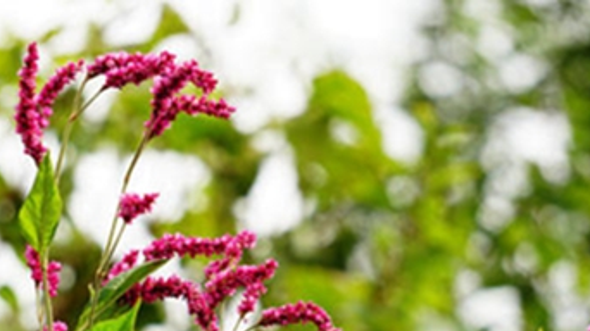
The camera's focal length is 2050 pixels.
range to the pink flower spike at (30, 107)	1.094 m
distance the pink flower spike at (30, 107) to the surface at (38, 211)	0.066 m
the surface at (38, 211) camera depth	1.061 m
